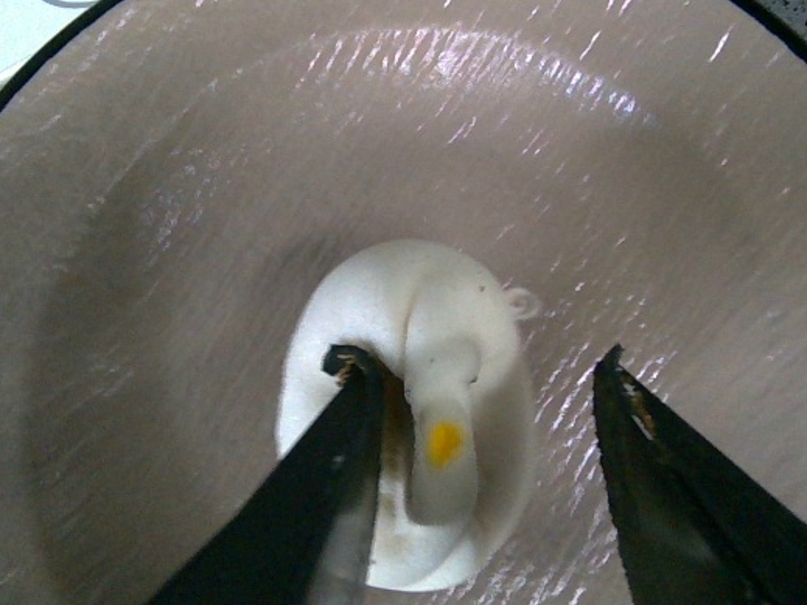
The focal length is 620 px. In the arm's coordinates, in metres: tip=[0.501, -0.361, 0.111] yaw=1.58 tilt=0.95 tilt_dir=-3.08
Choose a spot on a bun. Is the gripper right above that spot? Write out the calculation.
Bun: at (457, 383)
Where the gripper would land: (479, 381)
Error right in the image ≈ -0.004 m
Error up in the image ≈ -0.002 m
Image right, in the arm's axes = (cos(yaw), sin(yaw)) = (cos(1.58), sin(1.58)) = (-0.009, 1.000)
Image up, in the arm's axes = (-sin(yaw), cos(yaw)) = (-1.000, -0.009)
Move = error right × image right + error up × image up = -0.004 × (-0.009, 1.000) + (-0.002) × (-1.000, -0.009) = (0.002, -0.004) m
Goal = tip + move = (0.501, -0.361) + (0.002, -0.004) = (0.503, -0.365) m
Length of the move = √(0.002² + (-0.004)²) = 0.004 m
Lined up (within 0.02 m)? 0.004 < 0.02, so yes
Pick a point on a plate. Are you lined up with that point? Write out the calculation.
Plate: at (551, 132)
Where the gripper would land: (479, 381)
Error right in the image ≈ 0.018 m
Error up in the image ≈ 0.061 m
Image right, in the arm's axes = (cos(yaw), sin(yaw)) = (cos(1.58), sin(1.58)) = (-0.009, 1.000)
Image up, in the arm's axes = (-sin(yaw), cos(yaw)) = (-1.000, -0.009)
Move = error right × image right + error up × image up = 0.018 × (-0.009, 1.000) + 0.061 × (-1.000, -0.009) = (-0.061, 0.017) m
Goal = tip + move = (0.501, -0.361) + (-0.061, 0.017) = (0.440, -0.344) m
Length of the move = √((-0.061)² + 0.017²) = 0.063 m
Lined up (within 0.02 m)? 0.063 ≥ 0.02, so no
